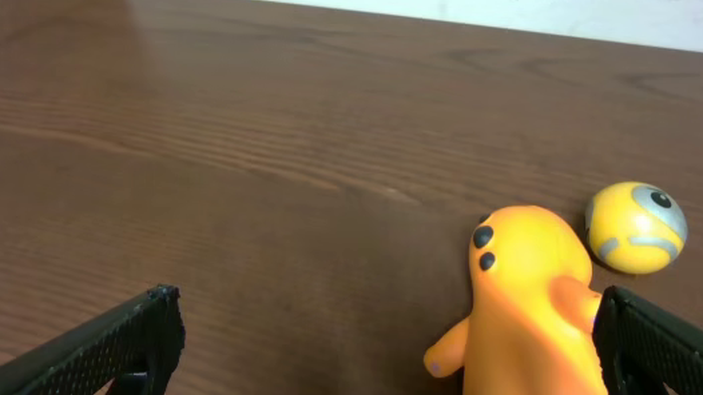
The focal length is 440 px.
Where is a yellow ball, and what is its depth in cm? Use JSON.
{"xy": [634, 216], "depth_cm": 25.4}
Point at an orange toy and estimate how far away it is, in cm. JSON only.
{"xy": [520, 343], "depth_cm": 18.8}
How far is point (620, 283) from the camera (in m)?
0.279
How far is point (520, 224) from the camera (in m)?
0.232
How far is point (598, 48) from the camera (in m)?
0.545
